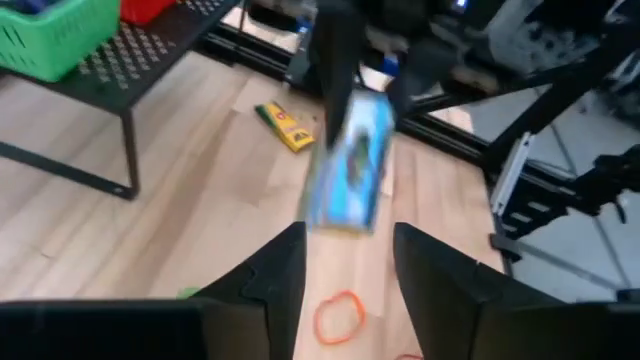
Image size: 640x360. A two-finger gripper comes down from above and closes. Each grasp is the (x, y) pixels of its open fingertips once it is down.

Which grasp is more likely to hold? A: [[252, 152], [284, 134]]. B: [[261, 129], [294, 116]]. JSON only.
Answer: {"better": "B", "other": "finger_hits_object"}

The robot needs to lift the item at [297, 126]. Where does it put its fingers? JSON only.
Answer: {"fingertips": [[273, 142], [309, 128]]}

